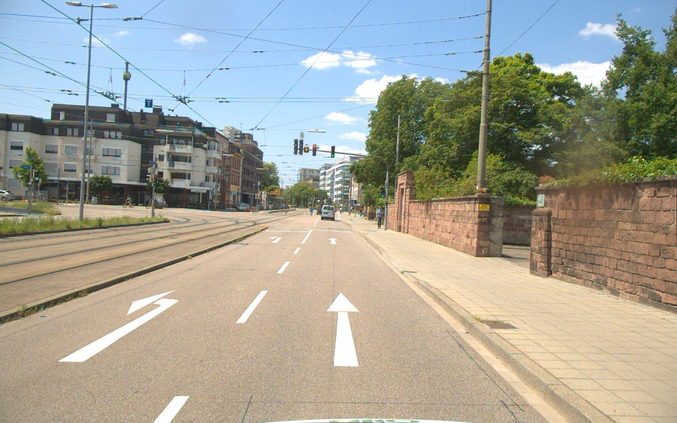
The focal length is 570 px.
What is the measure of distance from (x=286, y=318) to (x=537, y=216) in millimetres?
8354

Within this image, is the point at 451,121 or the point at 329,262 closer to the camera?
the point at 329,262

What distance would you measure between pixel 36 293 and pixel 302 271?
613 centimetres

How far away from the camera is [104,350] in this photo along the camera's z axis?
6.02 meters

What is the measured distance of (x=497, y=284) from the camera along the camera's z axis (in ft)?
35.8

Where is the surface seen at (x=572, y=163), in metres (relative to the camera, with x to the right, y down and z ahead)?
(15.73, -2.92, 39.28)

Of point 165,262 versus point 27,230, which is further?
point 27,230

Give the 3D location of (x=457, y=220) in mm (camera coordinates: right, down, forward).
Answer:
(4352, 448, 21815)

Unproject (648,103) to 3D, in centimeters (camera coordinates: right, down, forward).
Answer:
(1803, -587, 3364)

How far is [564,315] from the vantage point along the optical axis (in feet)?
25.8

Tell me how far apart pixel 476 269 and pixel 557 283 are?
11.2ft

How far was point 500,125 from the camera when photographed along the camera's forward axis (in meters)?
38.5

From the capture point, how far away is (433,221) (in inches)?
1054

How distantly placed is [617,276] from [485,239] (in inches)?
331

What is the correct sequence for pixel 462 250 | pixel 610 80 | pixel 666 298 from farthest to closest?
1. pixel 610 80
2. pixel 462 250
3. pixel 666 298

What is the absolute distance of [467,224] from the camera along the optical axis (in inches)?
794

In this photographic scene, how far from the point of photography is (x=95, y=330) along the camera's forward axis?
7012mm

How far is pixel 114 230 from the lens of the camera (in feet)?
90.8

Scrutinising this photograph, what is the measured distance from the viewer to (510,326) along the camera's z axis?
6937 millimetres

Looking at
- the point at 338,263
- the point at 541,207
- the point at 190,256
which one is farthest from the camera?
the point at 190,256

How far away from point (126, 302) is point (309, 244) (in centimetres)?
1585

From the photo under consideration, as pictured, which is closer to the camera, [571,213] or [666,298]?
[666,298]

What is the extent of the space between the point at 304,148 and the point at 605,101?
21206 millimetres
